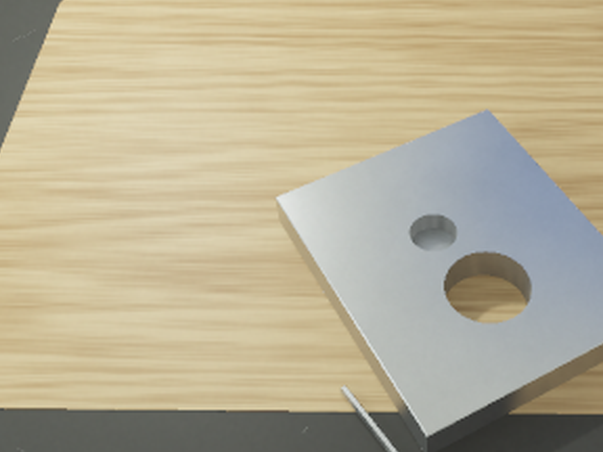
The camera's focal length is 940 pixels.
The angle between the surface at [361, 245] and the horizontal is 0°.
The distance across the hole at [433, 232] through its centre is 2.3 cm.
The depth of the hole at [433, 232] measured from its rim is 1.1 cm.
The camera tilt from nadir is 40°.
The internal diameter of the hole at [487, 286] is 4.0 cm.
